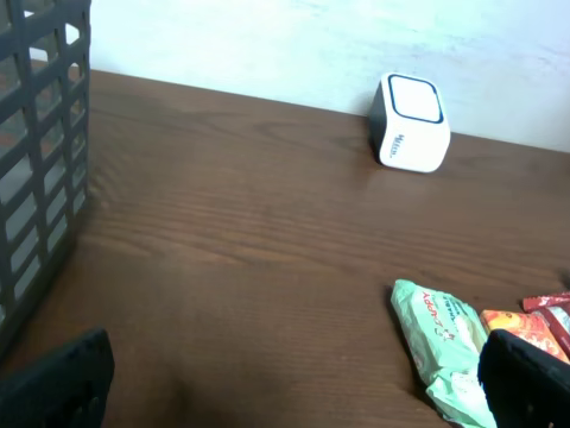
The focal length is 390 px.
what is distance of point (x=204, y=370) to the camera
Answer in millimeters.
243
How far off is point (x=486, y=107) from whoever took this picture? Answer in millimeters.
615
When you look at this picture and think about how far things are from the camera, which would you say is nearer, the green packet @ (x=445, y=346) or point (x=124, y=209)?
green packet @ (x=445, y=346)
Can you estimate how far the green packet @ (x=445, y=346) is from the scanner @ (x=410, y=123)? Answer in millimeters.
296
